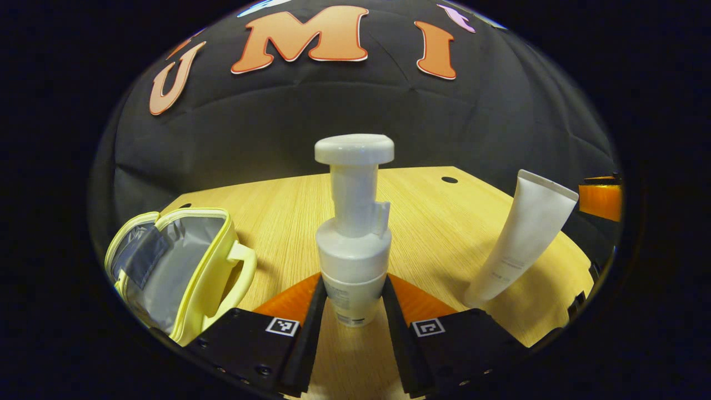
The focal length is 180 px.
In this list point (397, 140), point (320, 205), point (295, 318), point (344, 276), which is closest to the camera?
point (295, 318)

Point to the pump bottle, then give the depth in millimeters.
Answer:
(353,244), 96 millimeters

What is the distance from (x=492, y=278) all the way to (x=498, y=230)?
0.222m

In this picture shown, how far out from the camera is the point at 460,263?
0.216 metres

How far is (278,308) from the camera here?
0.083 meters

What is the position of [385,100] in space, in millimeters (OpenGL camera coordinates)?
(89, 338, -432)

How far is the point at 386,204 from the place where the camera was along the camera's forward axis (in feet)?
0.309

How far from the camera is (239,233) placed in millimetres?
296

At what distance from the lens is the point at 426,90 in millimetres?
428

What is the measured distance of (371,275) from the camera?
9.9 cm

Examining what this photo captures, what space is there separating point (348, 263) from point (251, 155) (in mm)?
532

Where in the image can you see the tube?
[527, 239]

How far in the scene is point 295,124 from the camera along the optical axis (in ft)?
1.375

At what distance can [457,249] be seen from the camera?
24.3 cm

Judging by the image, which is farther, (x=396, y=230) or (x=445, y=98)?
(x=445, y=98)

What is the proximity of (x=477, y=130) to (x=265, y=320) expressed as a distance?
833 mm

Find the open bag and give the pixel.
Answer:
(178, 266)

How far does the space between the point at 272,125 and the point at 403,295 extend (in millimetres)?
509

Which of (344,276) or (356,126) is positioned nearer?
(344,276)

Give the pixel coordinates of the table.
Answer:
[433, 223]

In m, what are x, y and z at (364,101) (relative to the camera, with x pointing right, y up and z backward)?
(0.027, 0.324, -0.426)
